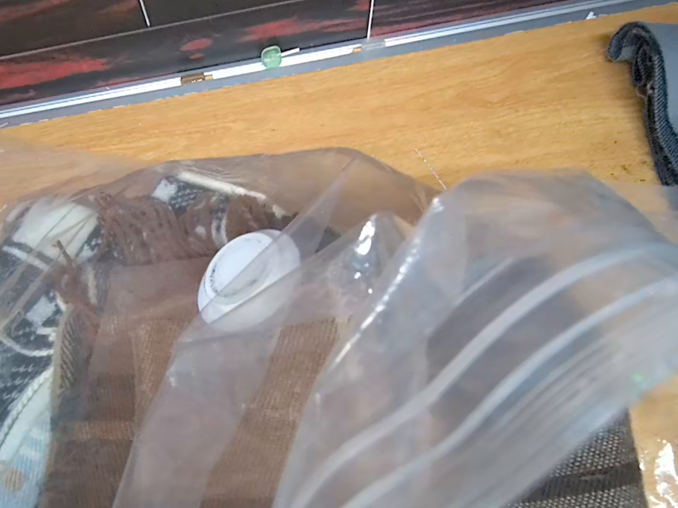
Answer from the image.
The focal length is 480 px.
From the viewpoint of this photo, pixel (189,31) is 46.8 centimetres away.
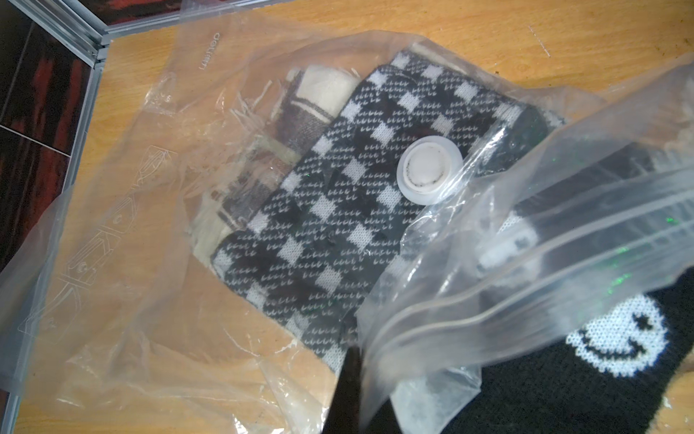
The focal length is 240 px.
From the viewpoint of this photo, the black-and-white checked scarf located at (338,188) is 19.3 centimetres away.
